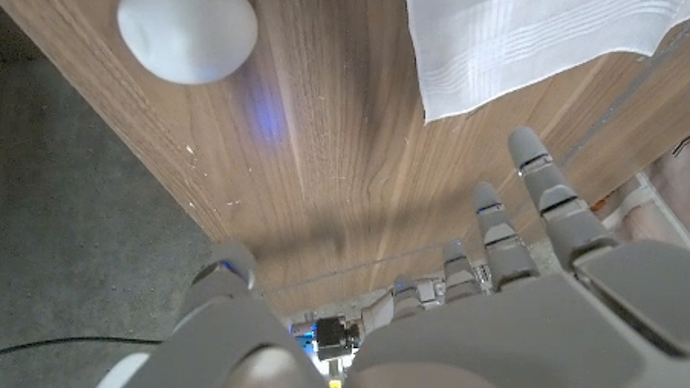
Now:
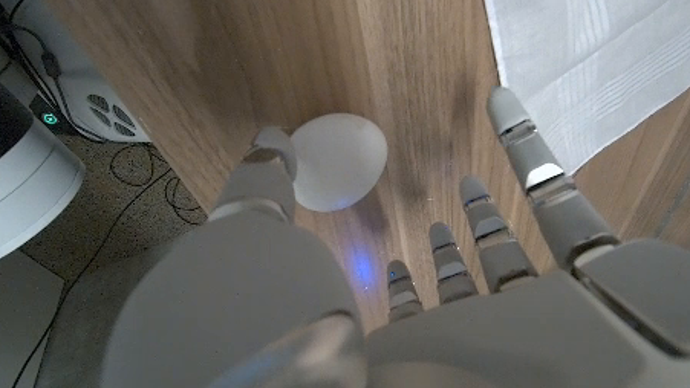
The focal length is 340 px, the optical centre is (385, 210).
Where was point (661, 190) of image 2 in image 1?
[554, 145]
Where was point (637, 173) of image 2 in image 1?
[534, 125]
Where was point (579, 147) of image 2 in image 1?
[482, 85]
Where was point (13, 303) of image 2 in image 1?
out of view
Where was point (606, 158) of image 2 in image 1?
[508, 103]
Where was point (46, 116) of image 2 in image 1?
out of view
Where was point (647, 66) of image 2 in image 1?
[562, 23]
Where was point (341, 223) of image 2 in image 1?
[217, 95]
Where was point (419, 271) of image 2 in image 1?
[310, 165]
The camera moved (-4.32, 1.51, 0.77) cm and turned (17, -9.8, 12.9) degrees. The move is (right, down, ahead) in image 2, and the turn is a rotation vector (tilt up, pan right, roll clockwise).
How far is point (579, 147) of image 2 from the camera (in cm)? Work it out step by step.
Match in image 1: (482, 85)
Lens distortion: small, but non-square pixels can throw off triangulation
Depth ≈ 28.4 cm
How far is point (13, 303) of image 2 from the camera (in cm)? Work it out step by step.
Match in image 1: out of view, so can't triangulate
Depth ≈ 95.7 cm
